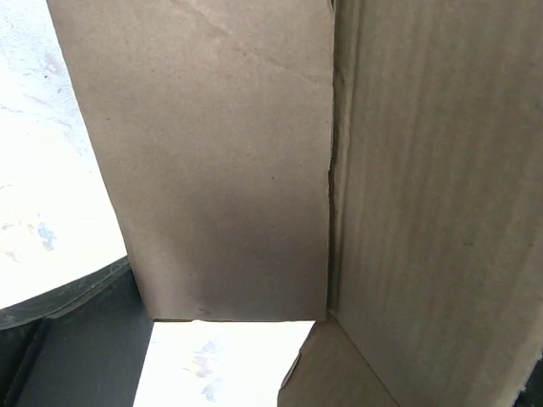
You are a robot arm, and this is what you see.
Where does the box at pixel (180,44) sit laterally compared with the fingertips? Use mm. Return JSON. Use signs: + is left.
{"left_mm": 17}
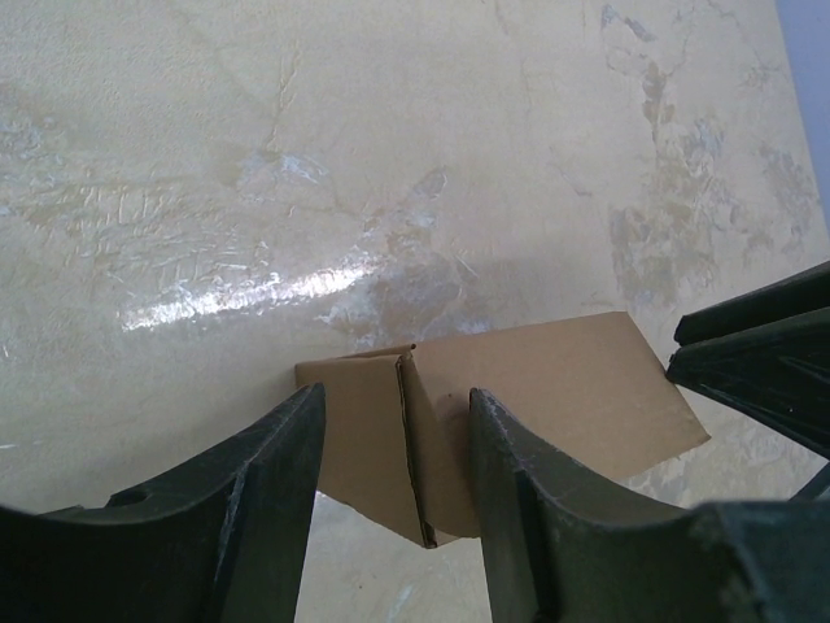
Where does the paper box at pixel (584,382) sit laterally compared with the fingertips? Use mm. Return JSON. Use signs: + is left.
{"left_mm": -65}
